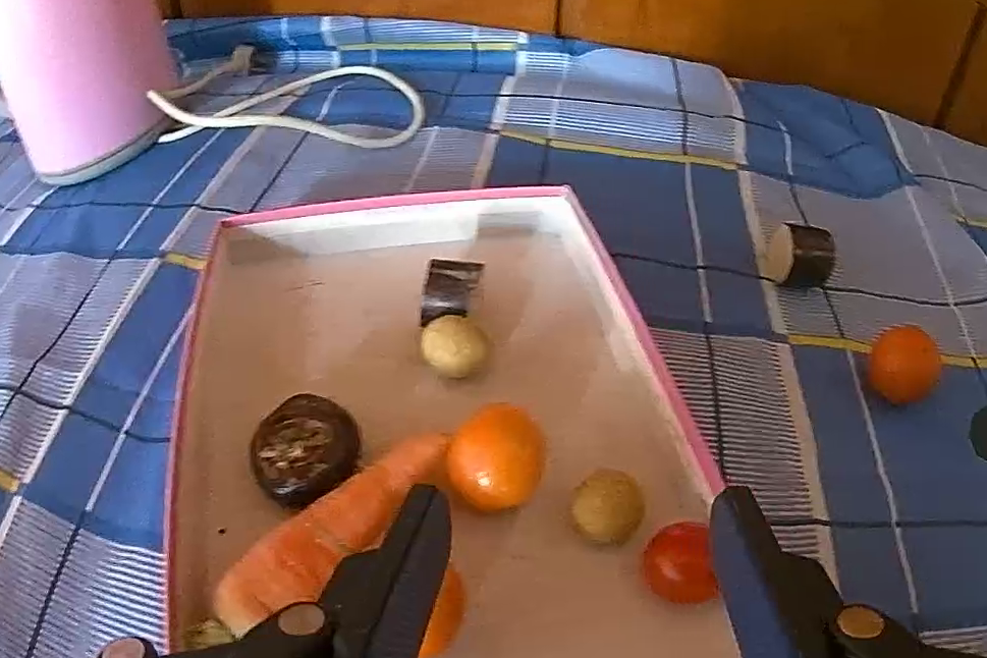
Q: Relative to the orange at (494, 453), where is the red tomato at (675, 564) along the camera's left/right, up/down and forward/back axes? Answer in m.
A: right 0.060, down 0.036, back 0.011
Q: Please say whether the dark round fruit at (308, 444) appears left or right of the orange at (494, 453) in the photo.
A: left
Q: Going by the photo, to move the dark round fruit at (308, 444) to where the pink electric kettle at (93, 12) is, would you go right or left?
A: left
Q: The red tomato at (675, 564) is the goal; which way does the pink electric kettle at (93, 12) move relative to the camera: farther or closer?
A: closer
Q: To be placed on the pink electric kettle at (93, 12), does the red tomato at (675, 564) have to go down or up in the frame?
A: up
